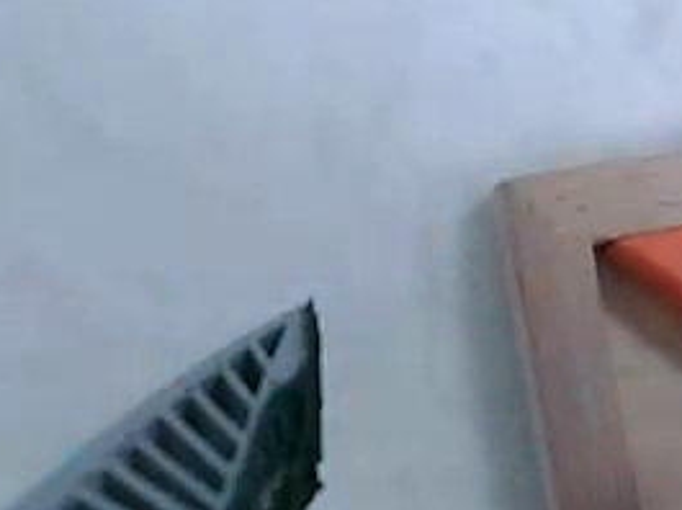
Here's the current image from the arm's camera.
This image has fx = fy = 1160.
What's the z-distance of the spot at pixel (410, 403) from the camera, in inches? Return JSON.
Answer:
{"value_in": 5.9}
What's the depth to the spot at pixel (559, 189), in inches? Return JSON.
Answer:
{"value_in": 5.8}
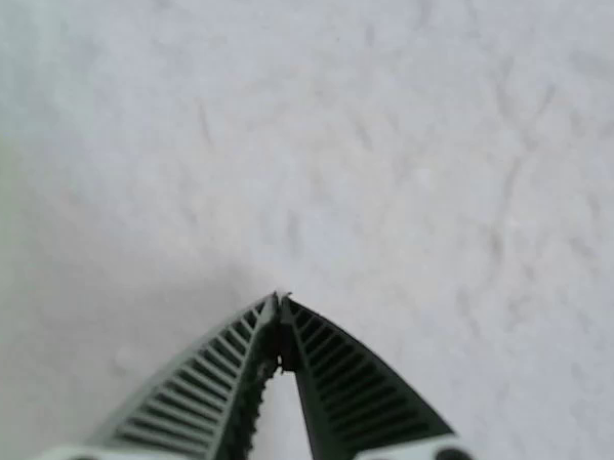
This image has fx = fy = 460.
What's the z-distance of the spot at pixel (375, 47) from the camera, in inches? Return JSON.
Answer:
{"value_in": 5.8}
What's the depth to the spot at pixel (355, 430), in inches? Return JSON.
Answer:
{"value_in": 3.4}
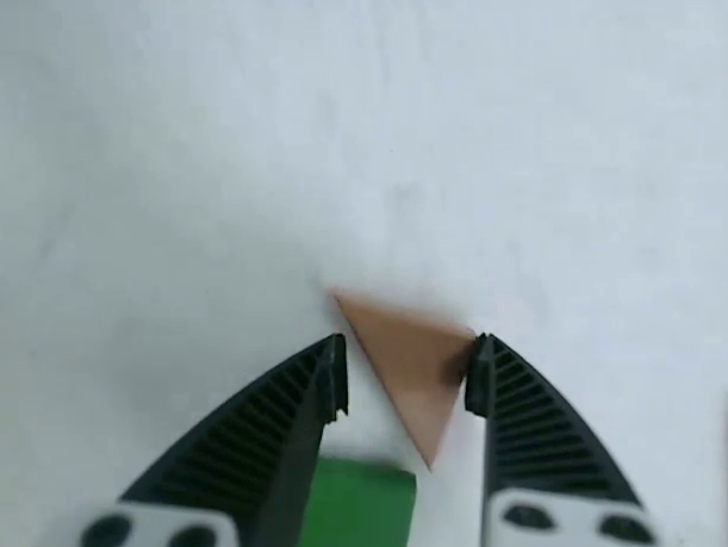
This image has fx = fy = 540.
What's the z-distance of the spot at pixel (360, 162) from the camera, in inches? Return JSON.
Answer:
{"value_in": 4.8}
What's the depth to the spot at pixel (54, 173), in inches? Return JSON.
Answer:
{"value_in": 4.9}
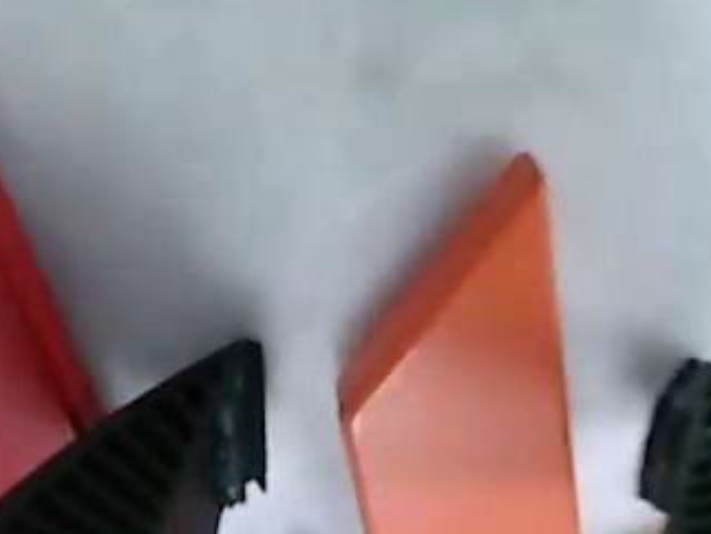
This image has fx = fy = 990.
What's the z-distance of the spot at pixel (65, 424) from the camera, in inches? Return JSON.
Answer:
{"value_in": 4.4}
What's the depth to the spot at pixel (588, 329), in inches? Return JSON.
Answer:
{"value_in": 4.7}
